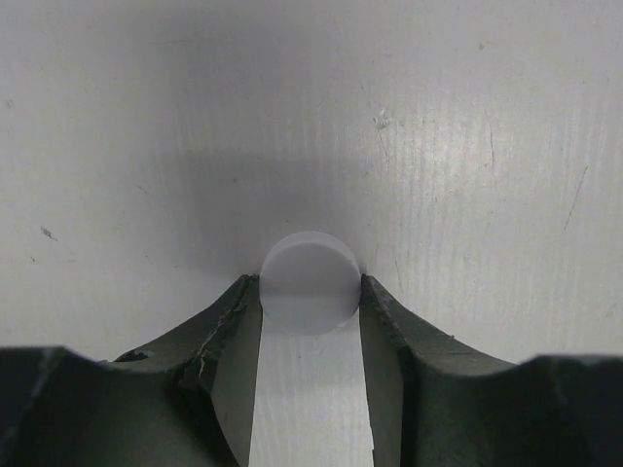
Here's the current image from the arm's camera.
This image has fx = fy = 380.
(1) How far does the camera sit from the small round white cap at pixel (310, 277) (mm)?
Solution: about 138 millimetres
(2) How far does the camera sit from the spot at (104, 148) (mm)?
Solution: about 139 millimetres
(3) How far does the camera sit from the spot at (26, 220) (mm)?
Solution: about 148 millimetres
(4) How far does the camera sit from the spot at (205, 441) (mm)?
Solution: about 70 millimetres
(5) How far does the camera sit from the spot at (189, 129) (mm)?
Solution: about 137 millimetres
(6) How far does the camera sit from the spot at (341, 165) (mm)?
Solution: about 139 millimetres
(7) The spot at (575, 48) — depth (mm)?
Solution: about 127 millimetres
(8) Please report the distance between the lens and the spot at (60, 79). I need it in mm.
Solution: about 133 millimetres
